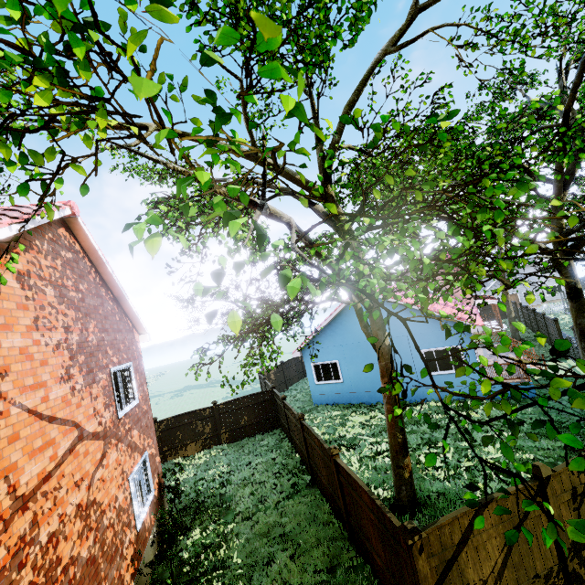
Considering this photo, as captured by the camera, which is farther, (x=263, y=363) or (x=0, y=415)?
(x=263, y=363)

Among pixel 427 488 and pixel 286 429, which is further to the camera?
pixel 286 429

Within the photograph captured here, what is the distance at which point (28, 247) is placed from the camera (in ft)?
18.1

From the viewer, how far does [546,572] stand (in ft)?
16.6

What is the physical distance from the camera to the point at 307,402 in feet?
66.7

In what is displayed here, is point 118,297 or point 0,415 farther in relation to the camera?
point 118,297

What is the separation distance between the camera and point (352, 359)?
1822 centimetres

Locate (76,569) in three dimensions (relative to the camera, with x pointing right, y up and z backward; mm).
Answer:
(-3721, -4776, -5035)

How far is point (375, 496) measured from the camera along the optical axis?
18.9 feet

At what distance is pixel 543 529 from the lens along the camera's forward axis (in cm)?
223

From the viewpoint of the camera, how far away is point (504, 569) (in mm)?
4934

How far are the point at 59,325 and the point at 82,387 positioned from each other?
148 cm

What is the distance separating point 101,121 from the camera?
2.28 meters

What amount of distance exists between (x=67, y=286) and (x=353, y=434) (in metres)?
12.6

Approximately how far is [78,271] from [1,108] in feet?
12.5

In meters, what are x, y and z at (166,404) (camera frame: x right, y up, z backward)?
(-13.43, -11.97, -31.27)

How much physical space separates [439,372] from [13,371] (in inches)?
665

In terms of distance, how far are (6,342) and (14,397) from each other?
2.74 feet

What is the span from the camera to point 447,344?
1553 centimetres

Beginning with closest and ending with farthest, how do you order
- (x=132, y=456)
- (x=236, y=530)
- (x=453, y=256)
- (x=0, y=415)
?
(x=453, y=256) → (x=0, y=415) → (x=132, y=456) → (x=236, y=530)

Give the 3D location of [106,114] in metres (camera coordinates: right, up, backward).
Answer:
(-1.44, 1.38, -2.27)

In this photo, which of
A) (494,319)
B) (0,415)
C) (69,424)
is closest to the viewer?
(0,415)

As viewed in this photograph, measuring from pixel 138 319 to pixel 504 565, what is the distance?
11.7 metres
